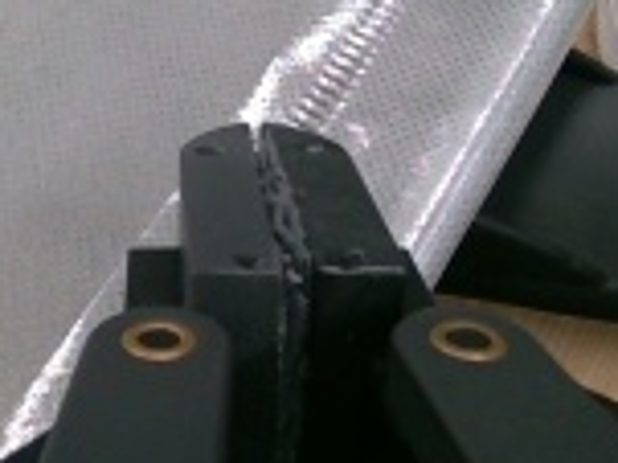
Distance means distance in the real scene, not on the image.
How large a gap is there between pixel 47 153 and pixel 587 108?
24.1cm

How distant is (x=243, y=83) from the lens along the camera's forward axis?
0.414 feet

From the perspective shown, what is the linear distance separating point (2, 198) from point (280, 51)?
4.5 centimetres

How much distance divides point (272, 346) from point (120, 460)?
0.023 m

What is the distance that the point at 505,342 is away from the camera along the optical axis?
0.250 ft

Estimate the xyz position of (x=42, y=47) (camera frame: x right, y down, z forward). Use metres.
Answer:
(-0.039, -0.027, 0.125)

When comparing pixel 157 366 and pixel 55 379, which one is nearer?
pixel 157 366

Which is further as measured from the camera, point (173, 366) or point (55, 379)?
point (55, 379)

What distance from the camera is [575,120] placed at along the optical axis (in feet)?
1.035

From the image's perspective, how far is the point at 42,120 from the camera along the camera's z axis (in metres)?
0.120

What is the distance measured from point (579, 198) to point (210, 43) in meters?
0.200

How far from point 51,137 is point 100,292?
25 mm

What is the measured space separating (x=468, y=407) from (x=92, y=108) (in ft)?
0.245

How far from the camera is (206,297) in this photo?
80 millimetres

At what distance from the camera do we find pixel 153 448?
0.062 m

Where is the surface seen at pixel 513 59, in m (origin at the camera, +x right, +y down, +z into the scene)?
(0.024, -0.021, 0.111)

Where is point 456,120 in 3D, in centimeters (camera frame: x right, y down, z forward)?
(1.7, -1.3, 10.9)

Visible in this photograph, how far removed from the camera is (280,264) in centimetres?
8.2

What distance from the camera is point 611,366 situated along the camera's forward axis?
33.0 centimetres

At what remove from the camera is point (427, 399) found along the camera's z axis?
2.72 inches
